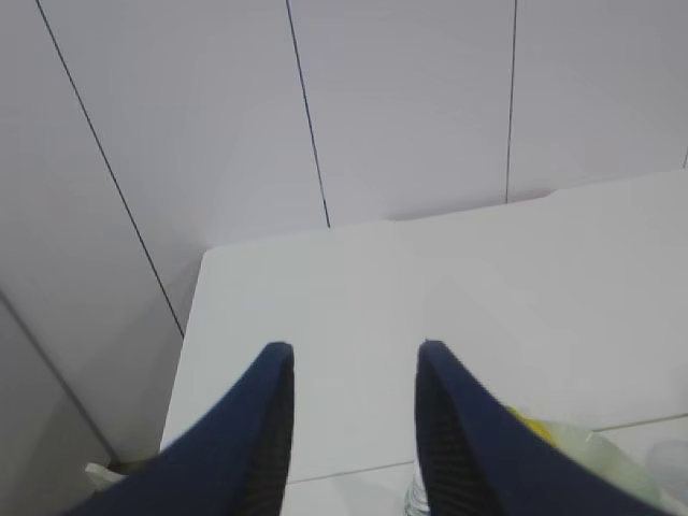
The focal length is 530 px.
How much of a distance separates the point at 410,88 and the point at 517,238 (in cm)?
36.6

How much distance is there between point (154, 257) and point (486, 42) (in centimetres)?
82.8

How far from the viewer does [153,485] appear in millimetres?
67

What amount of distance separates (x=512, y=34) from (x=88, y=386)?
1.313 m

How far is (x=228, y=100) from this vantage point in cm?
100.1

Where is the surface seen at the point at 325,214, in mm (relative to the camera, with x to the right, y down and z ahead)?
(-45, -60, 1172)

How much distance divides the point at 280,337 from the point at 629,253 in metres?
0.655

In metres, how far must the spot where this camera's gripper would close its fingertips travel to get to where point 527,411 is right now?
0.687

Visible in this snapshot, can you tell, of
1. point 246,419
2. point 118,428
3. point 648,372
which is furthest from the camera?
point 118,428

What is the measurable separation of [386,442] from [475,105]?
67.2 centimetres

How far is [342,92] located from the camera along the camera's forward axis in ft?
3.334

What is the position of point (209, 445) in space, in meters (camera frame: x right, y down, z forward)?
(-0.020, 0.030, 0.077)

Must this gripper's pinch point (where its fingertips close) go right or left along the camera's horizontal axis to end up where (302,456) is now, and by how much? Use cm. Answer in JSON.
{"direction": "left", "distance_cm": 6.0}

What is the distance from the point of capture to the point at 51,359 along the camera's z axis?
1334 millimetres

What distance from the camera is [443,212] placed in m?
1.201

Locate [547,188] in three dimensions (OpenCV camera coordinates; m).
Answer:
(0.454, -0.118, 1.191)

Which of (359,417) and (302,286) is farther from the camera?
(302,286)

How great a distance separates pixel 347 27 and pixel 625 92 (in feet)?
1.905

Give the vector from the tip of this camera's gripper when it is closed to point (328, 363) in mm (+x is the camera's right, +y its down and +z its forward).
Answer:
(-29, 166, 734)

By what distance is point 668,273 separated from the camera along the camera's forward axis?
0.919 meters

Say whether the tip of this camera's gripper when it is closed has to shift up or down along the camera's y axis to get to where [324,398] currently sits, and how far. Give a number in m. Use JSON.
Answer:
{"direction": "down", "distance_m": 0.205}

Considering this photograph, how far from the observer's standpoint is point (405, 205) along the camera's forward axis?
118.2cm

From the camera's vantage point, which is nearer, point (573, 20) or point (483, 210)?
point (573, 20)

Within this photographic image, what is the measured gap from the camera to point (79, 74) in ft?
3.107

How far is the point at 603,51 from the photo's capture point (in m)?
1.023

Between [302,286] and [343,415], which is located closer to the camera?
[343,415]

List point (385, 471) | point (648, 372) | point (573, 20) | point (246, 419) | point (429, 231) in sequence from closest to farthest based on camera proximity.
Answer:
point (246, 419) → point (385, 471) → point (648, 372) → point (573, 20) → point (429, 231)
